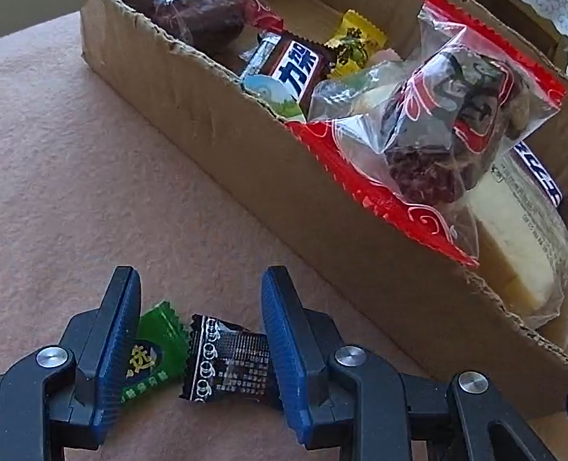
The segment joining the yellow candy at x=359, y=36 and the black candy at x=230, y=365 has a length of 18.0 cm.
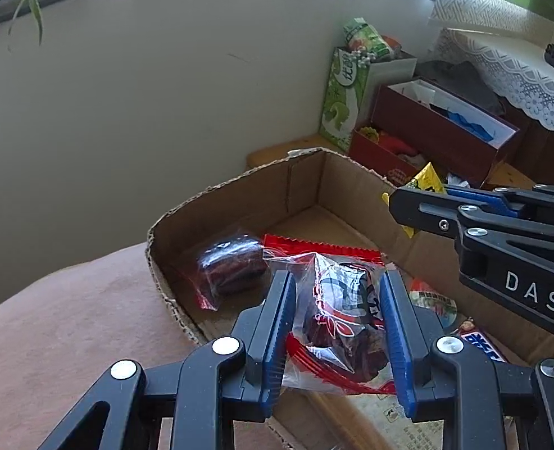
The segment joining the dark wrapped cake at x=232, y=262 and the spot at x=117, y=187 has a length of 52.9 cm.
